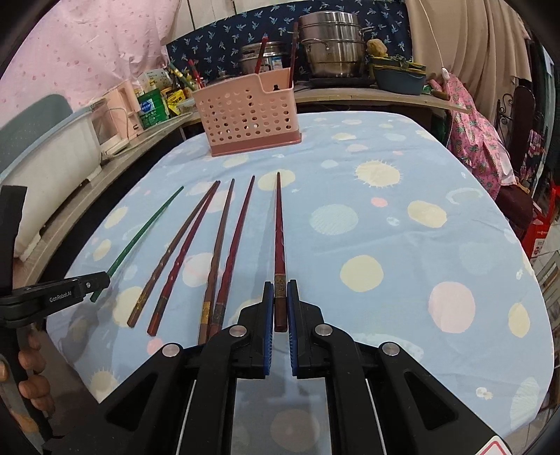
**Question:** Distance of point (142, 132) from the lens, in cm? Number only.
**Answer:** 65.6

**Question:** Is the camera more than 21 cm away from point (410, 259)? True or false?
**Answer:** false

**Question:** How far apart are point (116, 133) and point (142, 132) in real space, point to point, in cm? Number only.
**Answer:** 13.1

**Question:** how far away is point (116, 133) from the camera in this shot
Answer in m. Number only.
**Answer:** 0.538

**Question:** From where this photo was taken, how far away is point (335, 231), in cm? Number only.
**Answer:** 20.2

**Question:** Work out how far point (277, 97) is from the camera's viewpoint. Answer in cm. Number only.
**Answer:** 31.8

